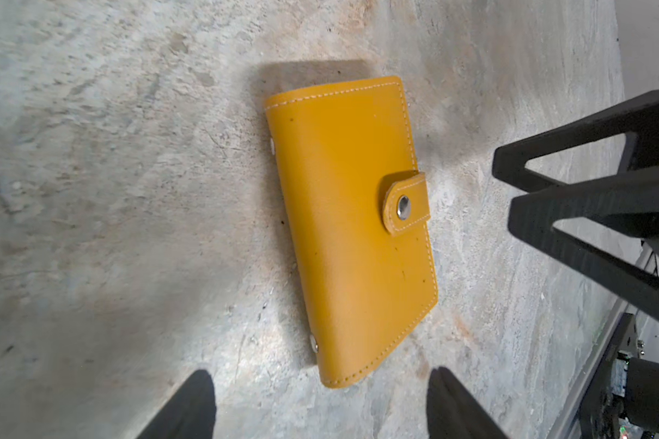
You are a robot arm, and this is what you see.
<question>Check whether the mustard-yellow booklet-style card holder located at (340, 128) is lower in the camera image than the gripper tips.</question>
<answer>No.</answer>
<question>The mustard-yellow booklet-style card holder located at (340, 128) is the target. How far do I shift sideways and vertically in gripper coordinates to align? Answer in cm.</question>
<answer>Go 1.0 cm to the right and 4.1 cm up.</answer>
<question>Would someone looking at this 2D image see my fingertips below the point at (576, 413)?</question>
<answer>No.</answer>
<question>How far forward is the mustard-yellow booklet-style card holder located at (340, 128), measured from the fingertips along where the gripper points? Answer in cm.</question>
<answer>7.1 cm ahead.</answer>
